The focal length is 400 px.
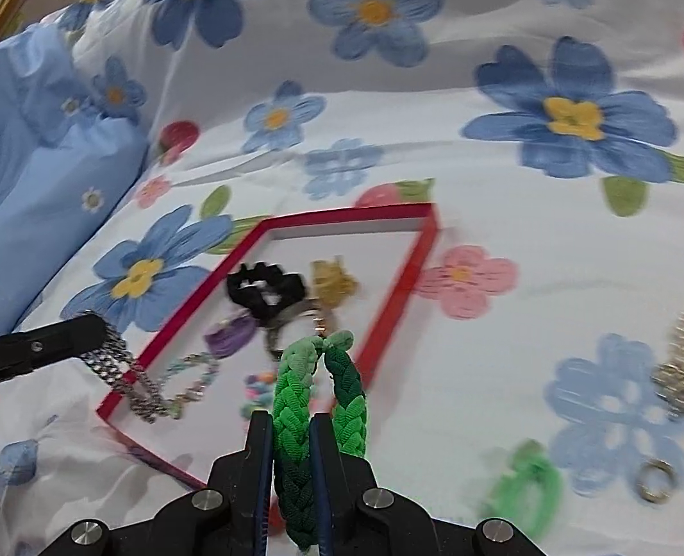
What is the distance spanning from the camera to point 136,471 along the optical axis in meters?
0.21

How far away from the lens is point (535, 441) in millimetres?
184

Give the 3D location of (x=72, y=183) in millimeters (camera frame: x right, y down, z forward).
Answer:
(-493, -194, 598)

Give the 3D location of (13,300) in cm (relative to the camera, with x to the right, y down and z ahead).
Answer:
(-55.5, 2.3, 50.0)

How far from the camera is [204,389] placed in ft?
0.97

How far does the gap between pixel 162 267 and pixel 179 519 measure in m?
0.47

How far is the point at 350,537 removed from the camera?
2.53 inches

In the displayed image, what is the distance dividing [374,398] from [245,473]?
16.6 cm

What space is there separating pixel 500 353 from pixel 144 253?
0.48 metres

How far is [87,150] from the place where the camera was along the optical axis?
0.64 meters

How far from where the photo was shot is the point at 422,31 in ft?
1.49

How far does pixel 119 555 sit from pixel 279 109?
61.8 centimetres

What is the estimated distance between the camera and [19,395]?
0.35 metres

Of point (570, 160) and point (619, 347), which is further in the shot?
point (570, 160)

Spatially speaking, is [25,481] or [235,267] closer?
[25,481]

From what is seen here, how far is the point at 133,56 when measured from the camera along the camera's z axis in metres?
0.60

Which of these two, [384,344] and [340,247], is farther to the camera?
[340,247]

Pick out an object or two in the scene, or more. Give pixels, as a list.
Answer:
- green braided bracelet (295, 394)
